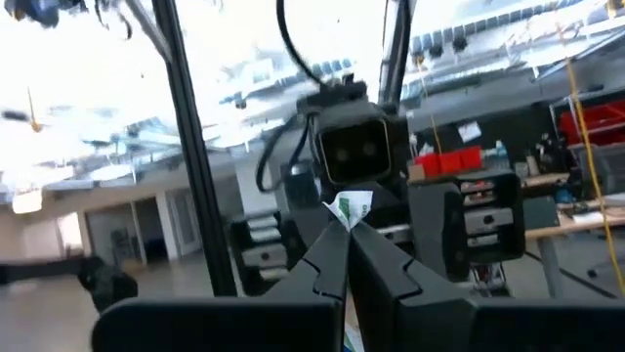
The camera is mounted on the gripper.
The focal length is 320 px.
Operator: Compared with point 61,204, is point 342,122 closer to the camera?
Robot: yep
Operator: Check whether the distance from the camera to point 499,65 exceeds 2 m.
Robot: yep
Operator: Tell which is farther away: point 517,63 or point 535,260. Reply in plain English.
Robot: Between point 517,63 and point 535,260, the one lying at greater depth is point 517,63.
